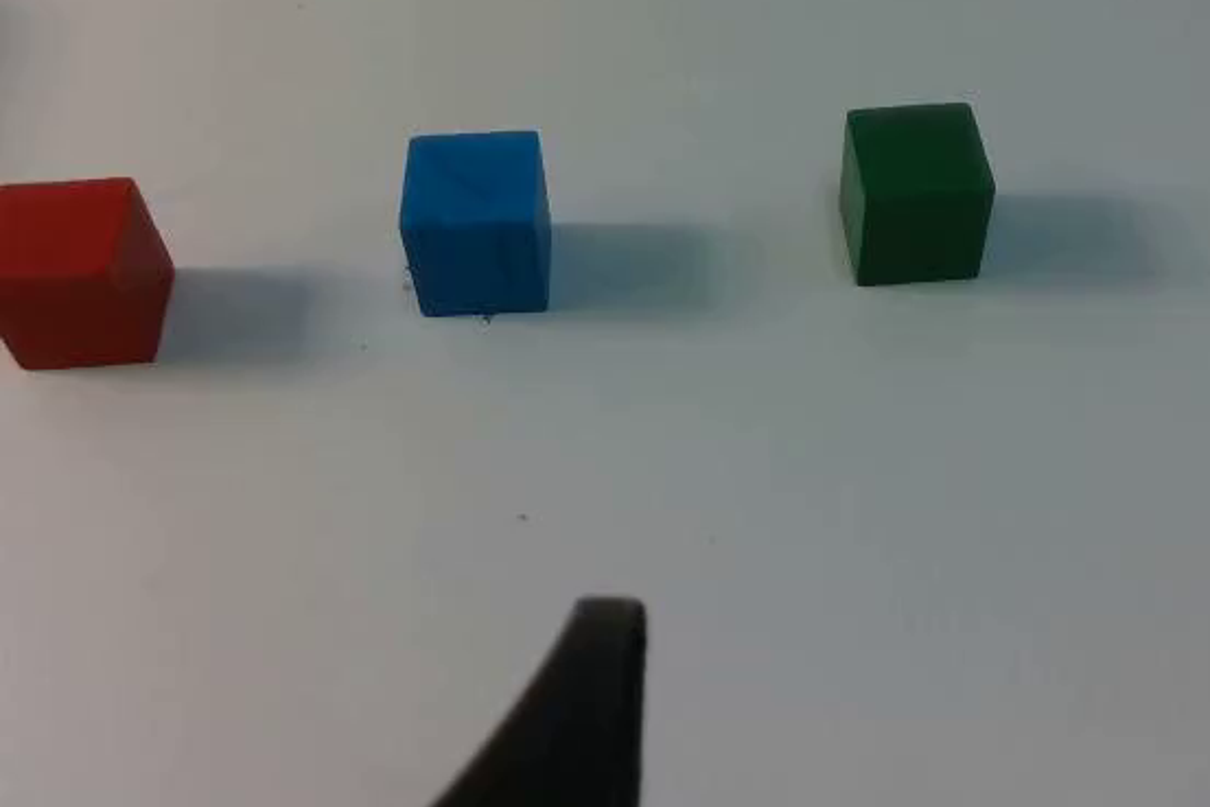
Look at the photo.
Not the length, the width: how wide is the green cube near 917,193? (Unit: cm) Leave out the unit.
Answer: 6.2
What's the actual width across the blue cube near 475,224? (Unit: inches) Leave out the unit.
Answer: 2.2
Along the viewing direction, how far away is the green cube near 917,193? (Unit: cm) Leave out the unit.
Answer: 48.9
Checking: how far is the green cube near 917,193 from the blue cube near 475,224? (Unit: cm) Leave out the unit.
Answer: 16.1
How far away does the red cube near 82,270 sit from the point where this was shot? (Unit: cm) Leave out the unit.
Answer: 46.8
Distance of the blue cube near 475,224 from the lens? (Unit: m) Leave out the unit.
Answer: 0.480
